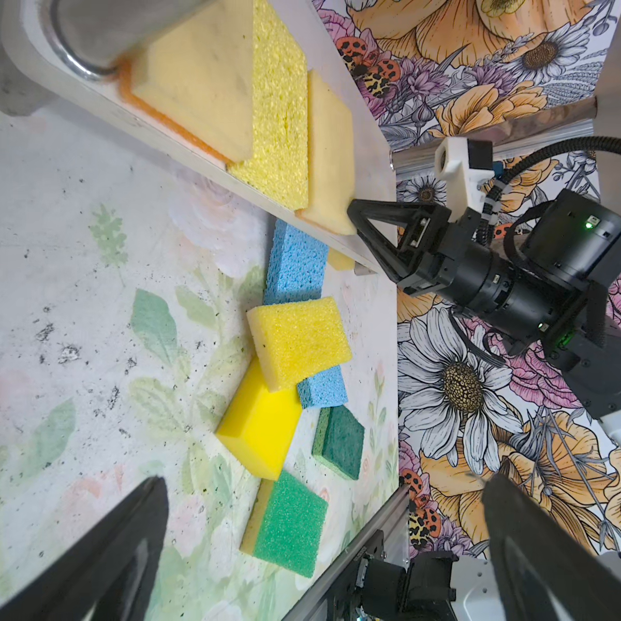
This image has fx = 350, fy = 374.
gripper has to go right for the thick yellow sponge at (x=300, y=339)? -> no
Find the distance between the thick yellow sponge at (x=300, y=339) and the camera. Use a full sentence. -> The camera is 12.8 inches from the thick yellow sponge at (x=300, y=339).
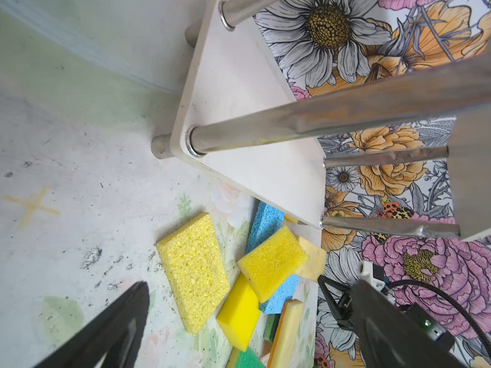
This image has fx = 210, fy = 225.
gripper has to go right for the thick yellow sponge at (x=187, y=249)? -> no
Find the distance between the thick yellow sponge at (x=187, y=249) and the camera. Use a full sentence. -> The camera is 10.0 inches from the thick yellow sponge at (x=187, y=249).
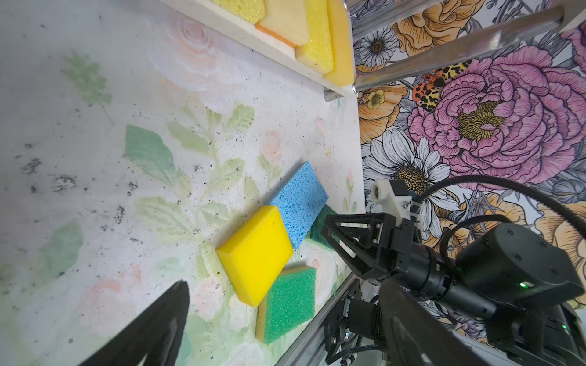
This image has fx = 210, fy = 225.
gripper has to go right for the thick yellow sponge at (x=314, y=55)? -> yes
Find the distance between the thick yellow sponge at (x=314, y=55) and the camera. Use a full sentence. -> The camera is 9.8 inches from the thick yellow sponge at (x=314, y=55).
